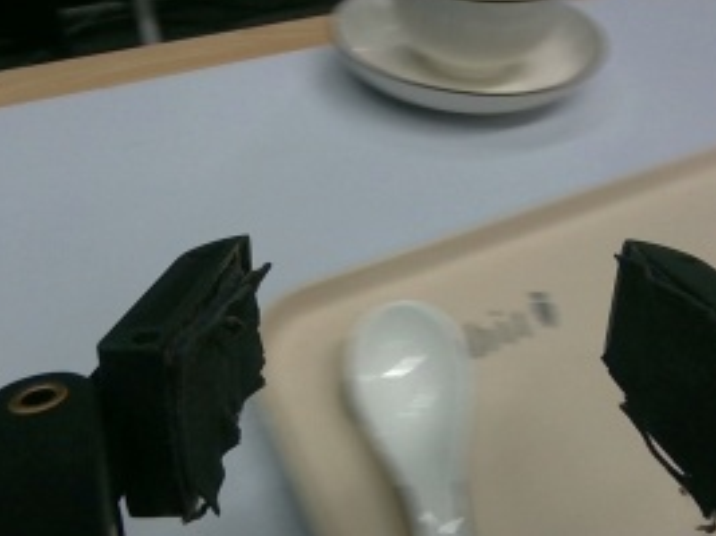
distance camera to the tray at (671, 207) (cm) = 29.9
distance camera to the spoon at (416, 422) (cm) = 20.3
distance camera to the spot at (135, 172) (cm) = 31.9
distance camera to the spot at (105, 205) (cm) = 30.0
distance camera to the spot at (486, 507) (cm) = 18.9
